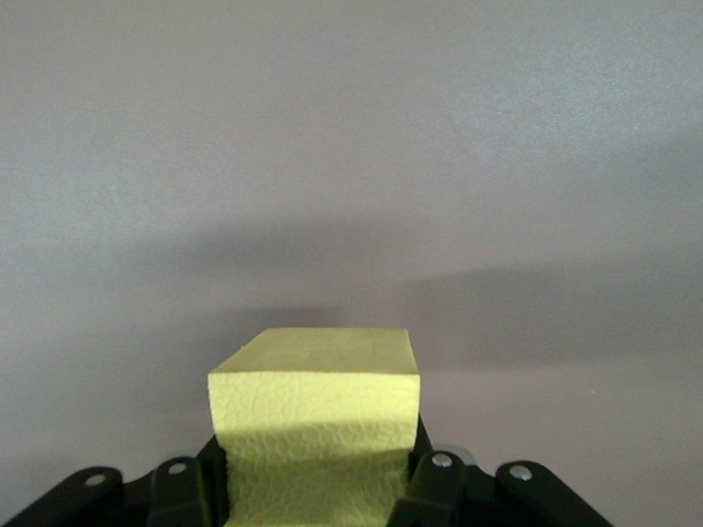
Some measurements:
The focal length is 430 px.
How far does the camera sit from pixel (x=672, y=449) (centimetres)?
27.5 cm
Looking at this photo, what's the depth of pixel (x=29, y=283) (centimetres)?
30.4 cm
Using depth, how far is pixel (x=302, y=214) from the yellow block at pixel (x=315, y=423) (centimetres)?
17.1 cm
